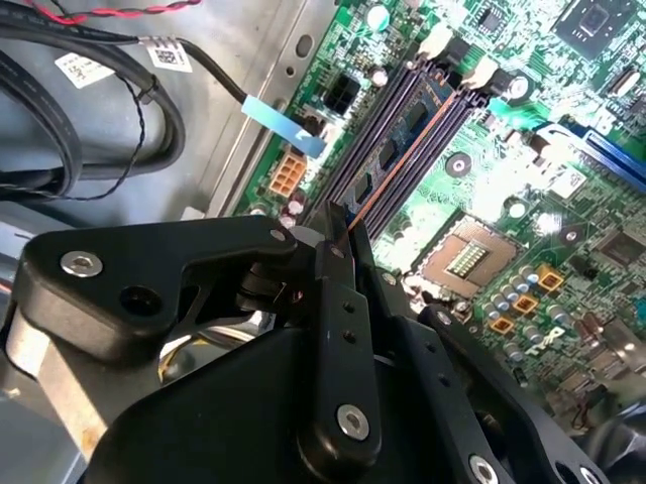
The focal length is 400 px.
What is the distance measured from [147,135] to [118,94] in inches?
0.85

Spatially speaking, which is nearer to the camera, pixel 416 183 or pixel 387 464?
pixel 387 464

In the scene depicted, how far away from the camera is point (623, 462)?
0.644 feet

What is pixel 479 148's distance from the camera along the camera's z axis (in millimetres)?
180

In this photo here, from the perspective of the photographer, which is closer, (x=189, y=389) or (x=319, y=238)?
(x=189, y=389)

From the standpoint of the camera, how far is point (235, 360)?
0.237 feet

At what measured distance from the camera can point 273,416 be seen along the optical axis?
6.5 cm

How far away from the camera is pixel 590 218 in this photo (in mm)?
199

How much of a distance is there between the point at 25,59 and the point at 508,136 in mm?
213

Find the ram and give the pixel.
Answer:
[399, 166]

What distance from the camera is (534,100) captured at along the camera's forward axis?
0.554ft

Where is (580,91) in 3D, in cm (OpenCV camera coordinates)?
(10.9, -6.3, 16.7)

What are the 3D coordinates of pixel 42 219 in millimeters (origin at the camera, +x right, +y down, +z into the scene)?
(-126, -10, 179)

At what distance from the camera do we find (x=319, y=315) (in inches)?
3.35

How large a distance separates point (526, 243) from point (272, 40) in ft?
0.521

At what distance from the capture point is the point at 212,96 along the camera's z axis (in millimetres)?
183

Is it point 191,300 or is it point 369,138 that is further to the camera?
point 369,138

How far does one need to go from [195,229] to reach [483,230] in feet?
0.506
